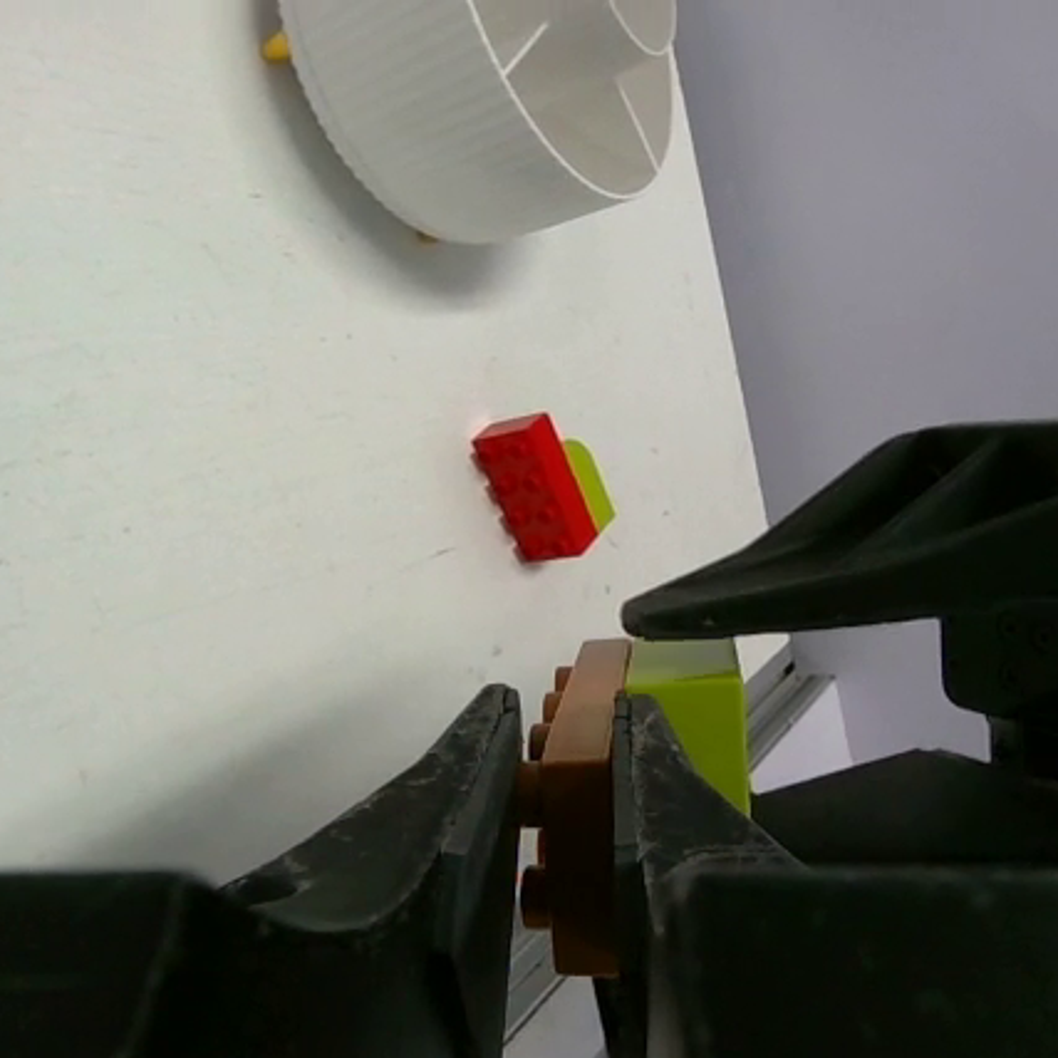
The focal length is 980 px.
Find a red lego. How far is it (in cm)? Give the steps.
Pixel: (521, 459)
Opposite edges: (506, 421), (566, 555)
Span in the image = sqrt((566 - 506)^2 + (555 - 421)^2) = 147 px
True span ≈ 6.5 cm
Distance from the camera = focal length * true span / span in the image = 980 * 6.5 / 147 = 43.3 cm
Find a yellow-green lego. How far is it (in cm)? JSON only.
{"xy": [692, 675], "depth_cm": 15.9}
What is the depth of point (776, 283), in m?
0.708
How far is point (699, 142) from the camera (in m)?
0.703
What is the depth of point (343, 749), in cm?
35.5
